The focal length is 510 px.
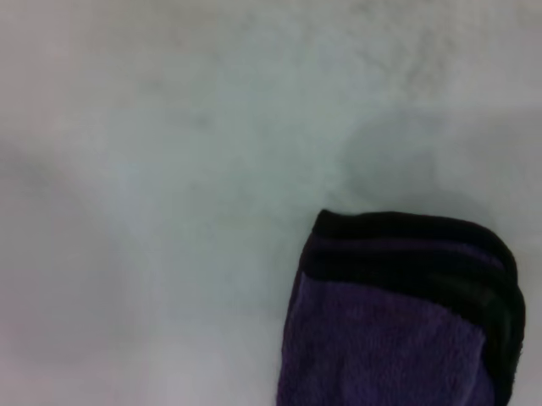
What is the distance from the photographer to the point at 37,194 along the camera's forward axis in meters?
0.172

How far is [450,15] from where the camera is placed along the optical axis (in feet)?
0.634

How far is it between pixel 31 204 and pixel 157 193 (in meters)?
0.040

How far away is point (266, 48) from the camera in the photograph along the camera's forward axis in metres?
0.183

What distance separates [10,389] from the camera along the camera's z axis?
0.172 meters

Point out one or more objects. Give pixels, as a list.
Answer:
- purple rag (398,321)

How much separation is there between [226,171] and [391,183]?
0.204ft

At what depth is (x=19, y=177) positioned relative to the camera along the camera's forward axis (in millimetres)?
170

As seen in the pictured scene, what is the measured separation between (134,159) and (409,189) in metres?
0.101

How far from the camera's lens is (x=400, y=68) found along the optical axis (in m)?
0.191

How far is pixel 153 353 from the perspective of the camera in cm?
18.1

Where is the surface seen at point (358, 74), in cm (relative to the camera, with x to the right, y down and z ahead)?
(3.0, -4.8, 18.9)

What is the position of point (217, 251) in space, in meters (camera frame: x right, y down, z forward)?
(-0.021, 0.017, 0.184)

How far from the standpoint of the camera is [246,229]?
0.185 metres

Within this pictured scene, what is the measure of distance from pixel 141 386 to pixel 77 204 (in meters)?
0.067
